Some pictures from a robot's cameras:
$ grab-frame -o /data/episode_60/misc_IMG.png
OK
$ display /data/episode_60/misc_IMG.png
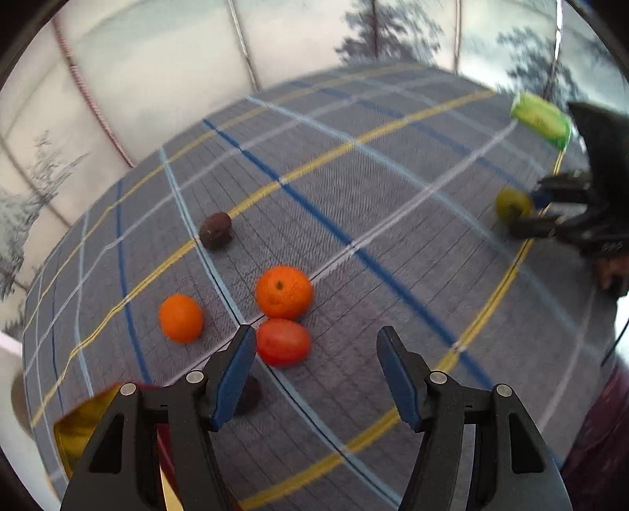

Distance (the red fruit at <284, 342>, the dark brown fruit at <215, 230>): 113 mm.
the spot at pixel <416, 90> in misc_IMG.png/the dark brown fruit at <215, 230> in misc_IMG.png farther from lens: The spot at pixel <416, 90> in misc_IMG.png.
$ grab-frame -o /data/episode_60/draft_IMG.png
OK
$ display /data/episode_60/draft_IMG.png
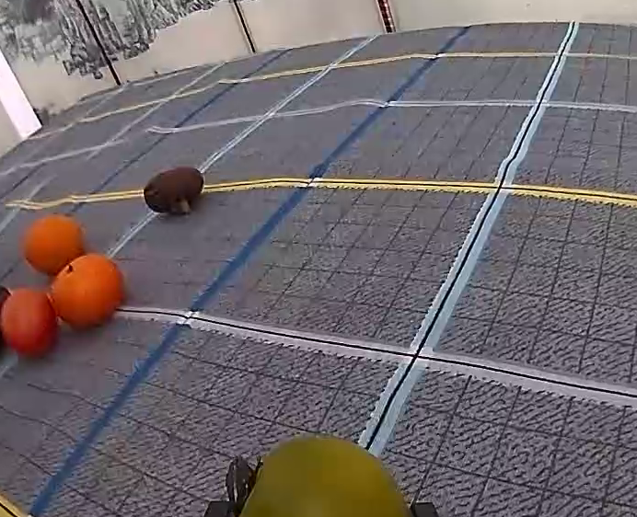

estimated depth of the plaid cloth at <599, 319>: 170 mm.
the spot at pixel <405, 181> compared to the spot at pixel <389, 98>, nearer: The spot at pixel <405, 181>.
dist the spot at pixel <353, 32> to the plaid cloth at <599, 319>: 918 mm.
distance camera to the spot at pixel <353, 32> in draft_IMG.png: 979 mm.
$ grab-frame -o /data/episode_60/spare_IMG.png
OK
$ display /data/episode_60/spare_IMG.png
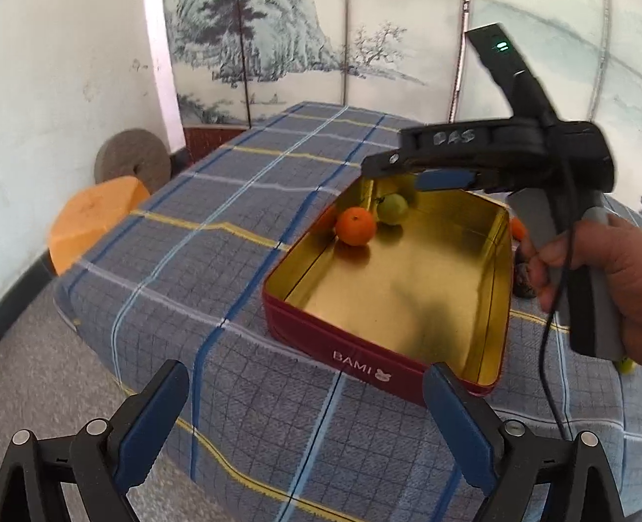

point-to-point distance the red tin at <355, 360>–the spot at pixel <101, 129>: 1647 mm.
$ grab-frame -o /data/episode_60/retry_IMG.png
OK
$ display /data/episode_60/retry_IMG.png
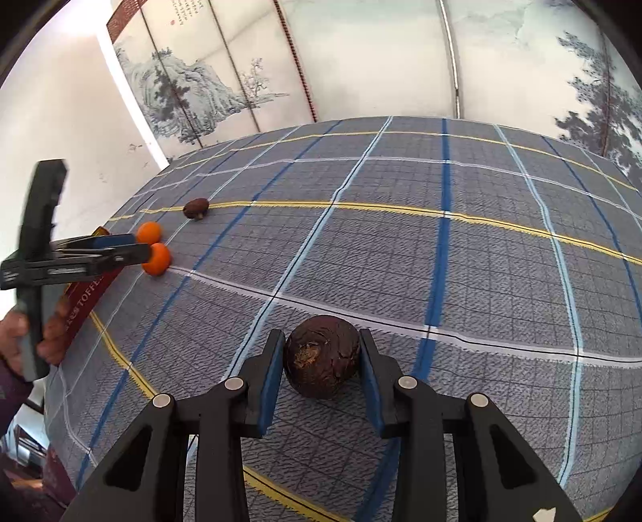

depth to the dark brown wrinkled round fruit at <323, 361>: 97 mm.
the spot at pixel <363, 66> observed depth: 554 mm.
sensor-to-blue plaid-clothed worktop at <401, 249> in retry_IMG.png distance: 169 mm.
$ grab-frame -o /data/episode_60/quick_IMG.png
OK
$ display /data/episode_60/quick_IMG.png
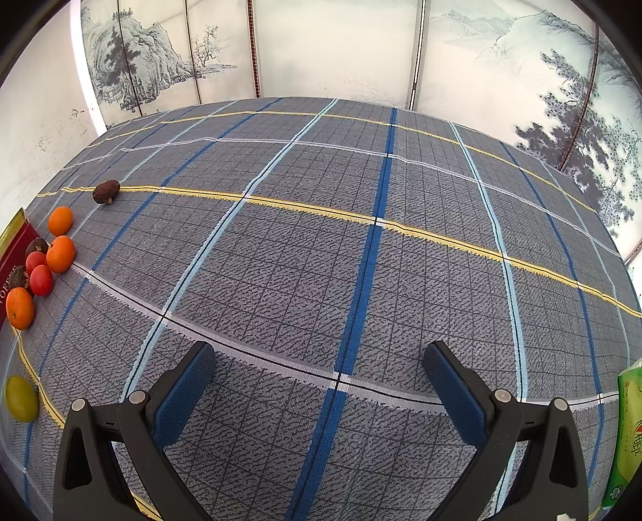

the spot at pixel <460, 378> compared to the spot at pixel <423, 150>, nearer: The spot at pixel <460, 378>.
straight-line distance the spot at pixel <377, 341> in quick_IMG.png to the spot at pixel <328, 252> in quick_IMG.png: 61 mm.
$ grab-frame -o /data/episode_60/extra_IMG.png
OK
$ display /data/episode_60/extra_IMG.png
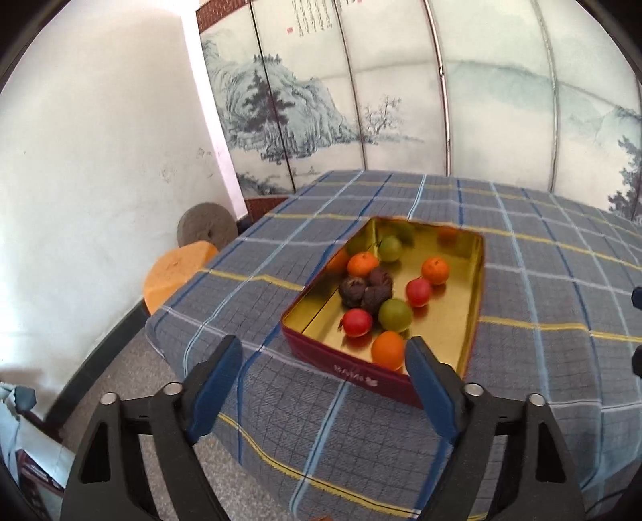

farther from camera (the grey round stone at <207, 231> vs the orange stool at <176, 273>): The grey round stone.
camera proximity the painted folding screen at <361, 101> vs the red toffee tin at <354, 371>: The red toffee tin.
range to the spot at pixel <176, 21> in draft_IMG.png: 1320 mm.
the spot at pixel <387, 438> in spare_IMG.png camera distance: 177 mm.
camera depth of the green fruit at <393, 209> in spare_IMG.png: 324 mm.
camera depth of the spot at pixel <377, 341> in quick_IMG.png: 115 mm.
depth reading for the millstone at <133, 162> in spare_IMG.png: 1320 mm.
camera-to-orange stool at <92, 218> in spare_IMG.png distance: 639 mm.
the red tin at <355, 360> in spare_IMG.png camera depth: 195 mm.
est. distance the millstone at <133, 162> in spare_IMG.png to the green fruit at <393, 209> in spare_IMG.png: 1527 mm.
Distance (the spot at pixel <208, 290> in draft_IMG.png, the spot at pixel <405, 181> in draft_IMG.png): 110 mm.
